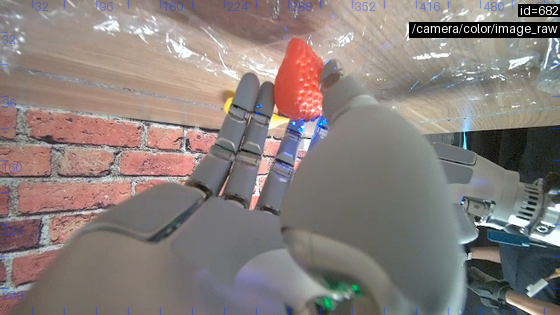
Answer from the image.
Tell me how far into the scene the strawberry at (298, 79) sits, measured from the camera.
Approx. 12.3cm.
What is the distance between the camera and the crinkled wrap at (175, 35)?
Approx. 15.1cm.
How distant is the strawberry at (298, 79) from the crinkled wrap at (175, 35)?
Approx. 10.7cm.
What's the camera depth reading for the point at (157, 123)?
Approx. 53.7cm.
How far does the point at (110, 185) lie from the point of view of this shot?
Approx. 47.8cm.
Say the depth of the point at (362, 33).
Approx. 14.4cm.
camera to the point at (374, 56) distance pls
Approx. 17.4cm.
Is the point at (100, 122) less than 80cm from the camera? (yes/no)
Yes.
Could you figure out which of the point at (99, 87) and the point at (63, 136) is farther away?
The point at (63, 136).
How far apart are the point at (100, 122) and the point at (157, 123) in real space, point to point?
Approx. 11.5cm.
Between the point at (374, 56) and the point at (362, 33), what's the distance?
Approx. 3.8cm.
